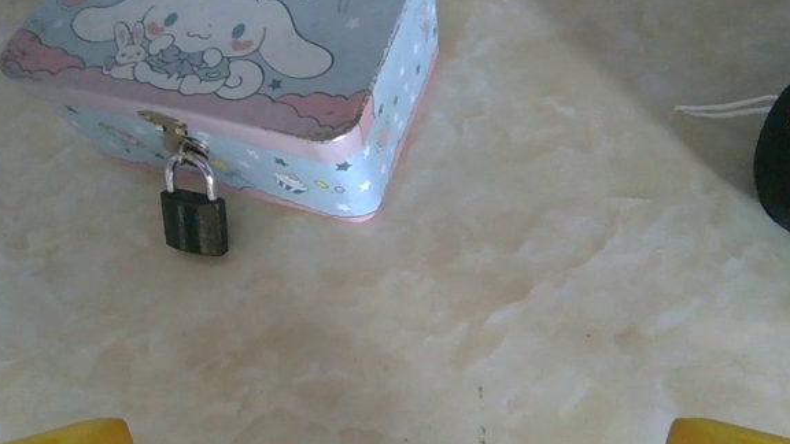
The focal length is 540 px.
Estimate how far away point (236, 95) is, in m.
0.216
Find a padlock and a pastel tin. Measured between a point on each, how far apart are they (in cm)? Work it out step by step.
Padlock: at (194, 215), depth ≈ 25.3 cm
Pastel tin: at (273, 30), depth ≈ 22.8 cm
Gap in the image plane ≈ 8.8 cm
Depth gap = 25.3 − 22.8 = 2.5 cm
Straight-line distance = √(gap in the image plane² + depth gap²) = √(8.8² + 2.5²) = 9.1 cm
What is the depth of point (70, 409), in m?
0.247
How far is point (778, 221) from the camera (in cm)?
23.2
